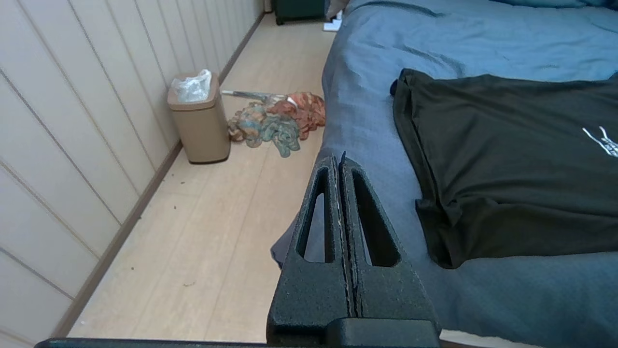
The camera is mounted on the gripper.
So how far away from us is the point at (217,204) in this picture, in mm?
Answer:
1159mm
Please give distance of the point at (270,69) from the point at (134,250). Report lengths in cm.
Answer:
108.9cm
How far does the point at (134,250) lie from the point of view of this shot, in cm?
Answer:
105.3cm
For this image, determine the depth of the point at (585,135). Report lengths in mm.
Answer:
529mm
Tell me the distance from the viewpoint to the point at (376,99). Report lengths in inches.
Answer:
24.2in
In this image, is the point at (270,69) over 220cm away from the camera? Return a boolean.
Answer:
false
